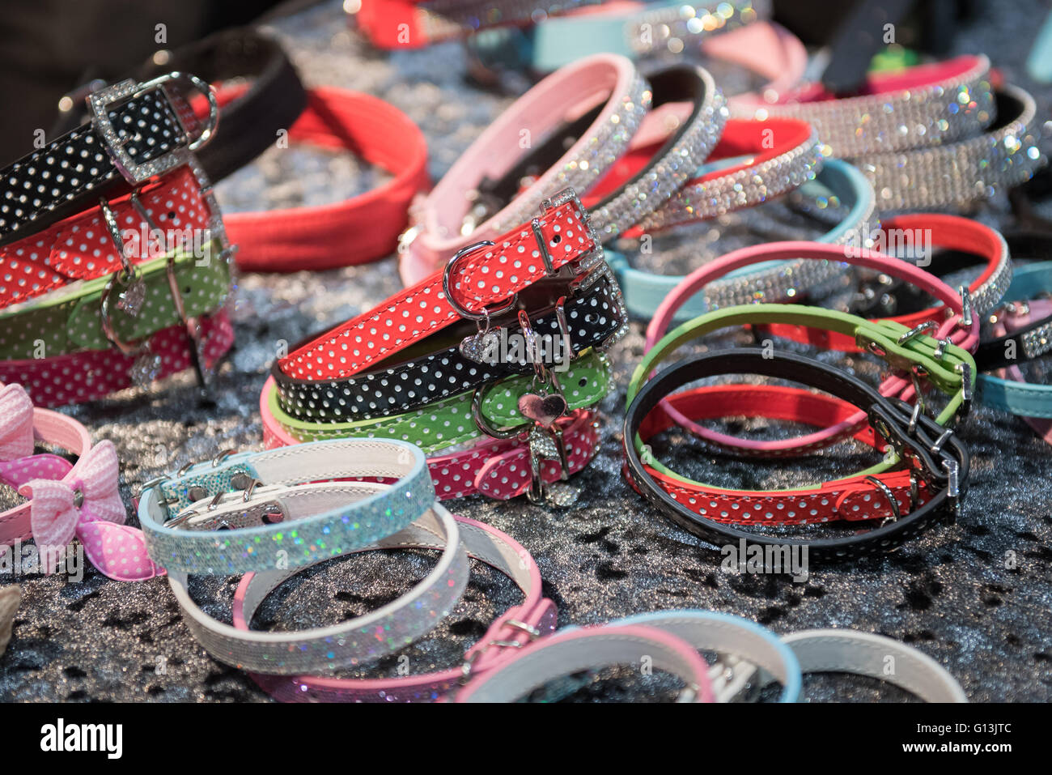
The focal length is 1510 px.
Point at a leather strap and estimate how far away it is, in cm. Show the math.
Position in the image: (810, 504)
Opposite edges: (627, 446), (965, 487)
Size in the image = sqrt((965 - 627)**2 + (487 - 446)**2) = 340 px
Actual size ~ 9.4 cm
Distance from the camera = focal length * actual size / size in the image = 1510 * 9.4 / 340 = 41.7 cm
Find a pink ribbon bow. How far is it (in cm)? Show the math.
Position in the image: (88, 518)
Opposite edges: (57, 479), (140, 581)
Size in the image = sqrt((140 - 57)**2 + (581 - 479)**2) = 132 px
Actual size ~ 3.6 cm
Distance from the camera = focal length * actual size / size in the image = 1510 * 3.6 / 132 = 41.2 cm
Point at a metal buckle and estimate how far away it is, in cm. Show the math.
Position in the image: (118, 143)
Opposite edges: (99, 134), (218, 114)
Size in the image = sqrt((218 - 99)**2 + (134 - 114)**2) = 121 px
Actual size ~ 3.5 cm
Distance from the camera = focal length * actual size / size in the image = 1510 * 3.5 / 121 = 43.7 cm
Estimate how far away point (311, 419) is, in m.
0.443
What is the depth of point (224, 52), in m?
0.648
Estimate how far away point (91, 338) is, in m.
0.476
